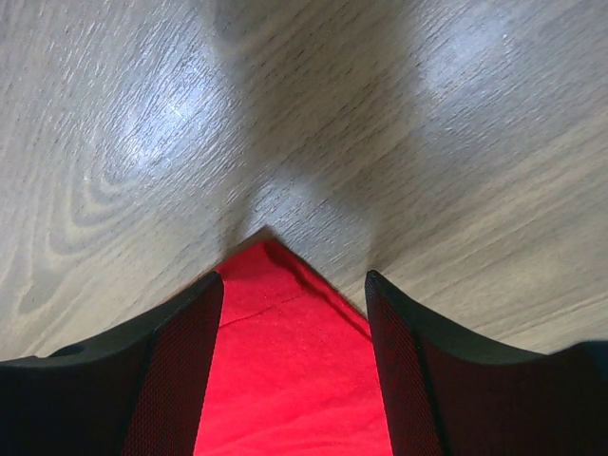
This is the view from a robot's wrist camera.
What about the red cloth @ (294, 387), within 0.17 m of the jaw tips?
yes
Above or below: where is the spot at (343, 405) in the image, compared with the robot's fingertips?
below
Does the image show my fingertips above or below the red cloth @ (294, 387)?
above
